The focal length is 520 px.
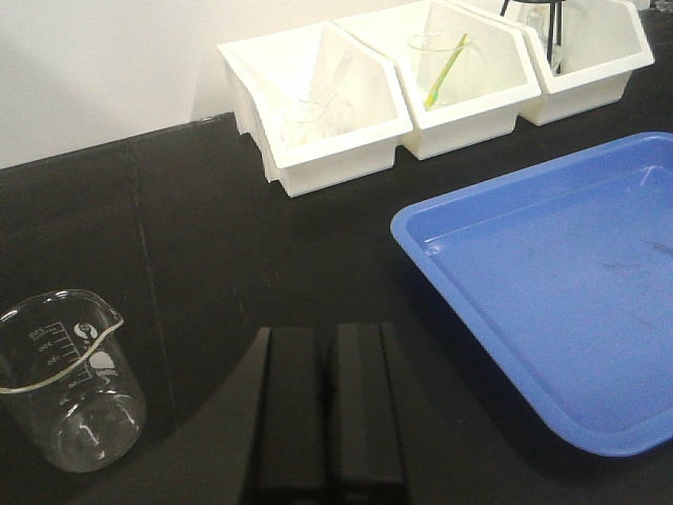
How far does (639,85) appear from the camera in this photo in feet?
2.270

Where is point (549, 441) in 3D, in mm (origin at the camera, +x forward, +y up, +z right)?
(329, -134, 140)

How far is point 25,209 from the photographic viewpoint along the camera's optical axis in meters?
0.600

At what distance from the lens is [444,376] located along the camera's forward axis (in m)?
0.374

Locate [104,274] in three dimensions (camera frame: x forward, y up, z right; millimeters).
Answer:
(498, -43, -212)

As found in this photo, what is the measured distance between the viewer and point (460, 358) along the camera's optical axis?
1.261 feet

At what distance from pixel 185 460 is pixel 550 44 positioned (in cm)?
67.4

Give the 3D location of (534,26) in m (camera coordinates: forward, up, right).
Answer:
(0.643, 0.249, 0.256)

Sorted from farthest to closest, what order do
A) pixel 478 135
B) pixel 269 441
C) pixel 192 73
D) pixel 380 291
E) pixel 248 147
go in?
pixel 192 73 > pixel 248 147 > pixel 478 135 > pixel 380 291 > pixel 269 441

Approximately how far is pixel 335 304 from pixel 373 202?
14.8 centimetres

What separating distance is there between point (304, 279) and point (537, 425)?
21.9cm

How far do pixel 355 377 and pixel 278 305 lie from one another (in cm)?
35.6

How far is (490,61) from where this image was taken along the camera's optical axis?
0.618 metres

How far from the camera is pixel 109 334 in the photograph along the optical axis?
12.44 inches

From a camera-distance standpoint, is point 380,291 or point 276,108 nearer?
point 380,291

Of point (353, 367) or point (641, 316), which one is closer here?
point (353, 367)

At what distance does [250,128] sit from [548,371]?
45.7 cm

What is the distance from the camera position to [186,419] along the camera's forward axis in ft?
1.207

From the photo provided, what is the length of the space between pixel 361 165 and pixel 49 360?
0.355 m

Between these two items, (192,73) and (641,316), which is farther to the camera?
(192,73)

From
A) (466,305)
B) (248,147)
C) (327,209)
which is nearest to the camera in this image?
(466,305)

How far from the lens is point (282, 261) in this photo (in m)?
0.488

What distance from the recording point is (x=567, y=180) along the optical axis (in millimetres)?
513
